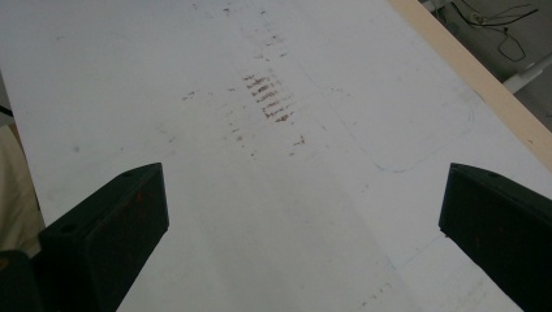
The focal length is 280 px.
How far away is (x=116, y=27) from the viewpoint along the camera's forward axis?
1.095 feet

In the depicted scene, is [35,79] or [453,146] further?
[453,146]

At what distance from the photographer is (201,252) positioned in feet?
0.796

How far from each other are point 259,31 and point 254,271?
0.289 metres

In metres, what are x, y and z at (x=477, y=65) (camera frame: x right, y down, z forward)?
(0.297, -0.134, 0.412)

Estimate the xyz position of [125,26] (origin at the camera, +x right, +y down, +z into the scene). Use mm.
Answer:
(-179, -156, 337)

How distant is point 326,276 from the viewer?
0.821ft

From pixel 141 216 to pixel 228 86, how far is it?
0.264m

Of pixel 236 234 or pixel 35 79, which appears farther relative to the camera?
pixel 35 79

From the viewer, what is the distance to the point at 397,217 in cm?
28.6

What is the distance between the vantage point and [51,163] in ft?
0.839

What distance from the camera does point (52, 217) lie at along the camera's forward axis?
23.6cm

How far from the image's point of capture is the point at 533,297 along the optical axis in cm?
6.5

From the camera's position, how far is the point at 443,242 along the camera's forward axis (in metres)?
0.282

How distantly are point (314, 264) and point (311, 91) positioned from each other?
194 millimetres

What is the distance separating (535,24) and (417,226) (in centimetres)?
201.1

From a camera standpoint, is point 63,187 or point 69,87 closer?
point 63,187

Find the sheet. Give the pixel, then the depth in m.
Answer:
[267, 98], 0.323 m
